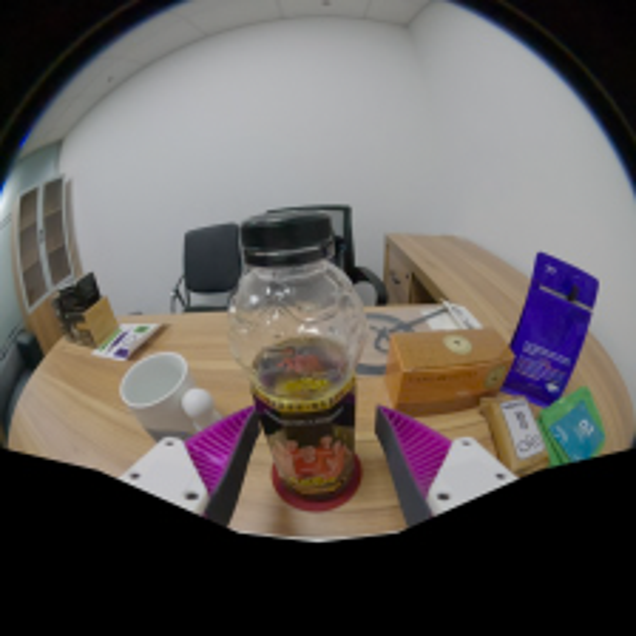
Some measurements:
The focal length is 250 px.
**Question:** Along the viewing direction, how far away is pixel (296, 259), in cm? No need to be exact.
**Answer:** ~10 cm

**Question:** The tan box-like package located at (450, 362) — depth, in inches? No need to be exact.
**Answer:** ~9 in

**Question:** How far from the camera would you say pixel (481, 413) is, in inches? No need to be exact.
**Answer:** ~10 in

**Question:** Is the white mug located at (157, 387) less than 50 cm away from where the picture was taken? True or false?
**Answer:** true

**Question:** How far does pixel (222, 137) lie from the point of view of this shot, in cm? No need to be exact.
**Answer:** ~115 cm

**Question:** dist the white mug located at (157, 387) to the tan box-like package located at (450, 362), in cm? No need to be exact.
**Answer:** ~34 cm

